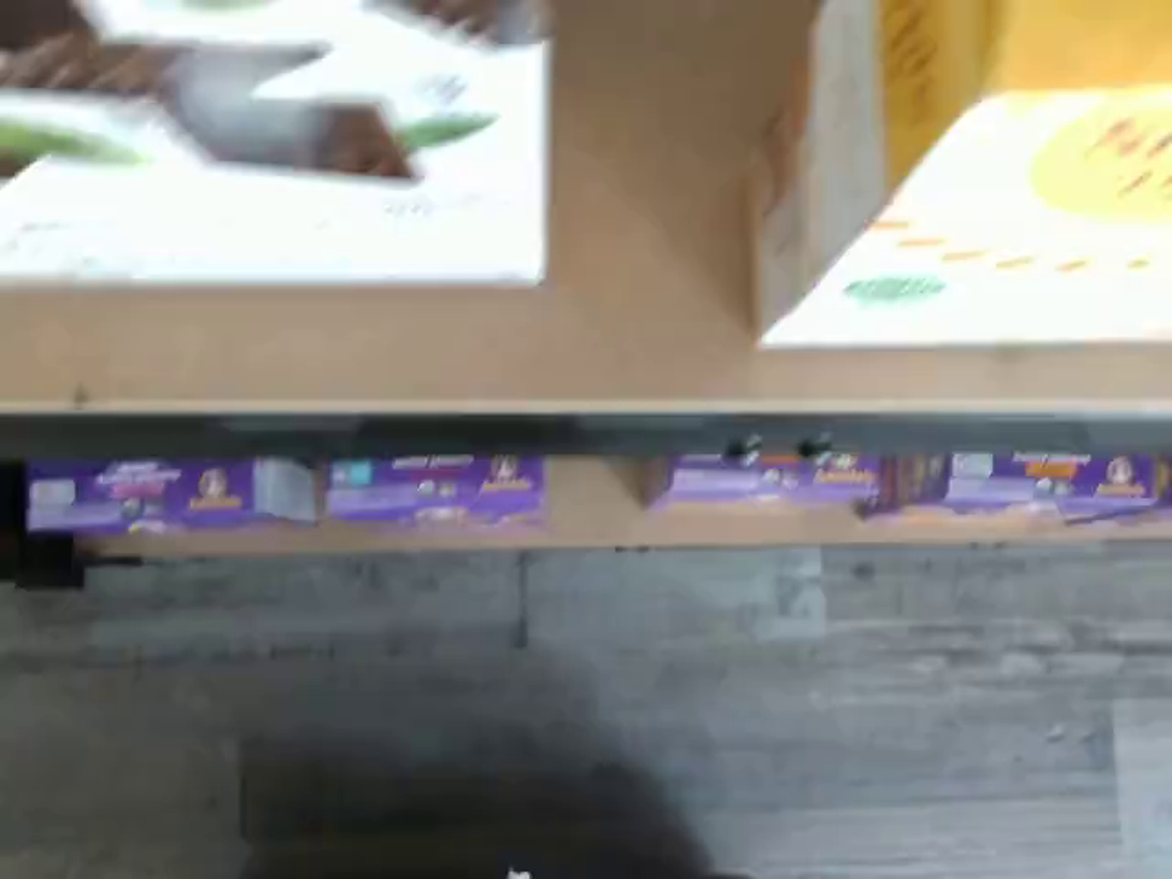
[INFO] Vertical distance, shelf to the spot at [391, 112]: 10 cm
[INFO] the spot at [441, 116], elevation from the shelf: 9 cm
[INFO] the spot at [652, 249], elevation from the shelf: 0 cm
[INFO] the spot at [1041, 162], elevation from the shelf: 11 cm
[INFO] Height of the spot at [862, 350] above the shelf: 0 cm
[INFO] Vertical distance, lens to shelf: 25 cm
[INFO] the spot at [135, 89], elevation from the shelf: 10 cm
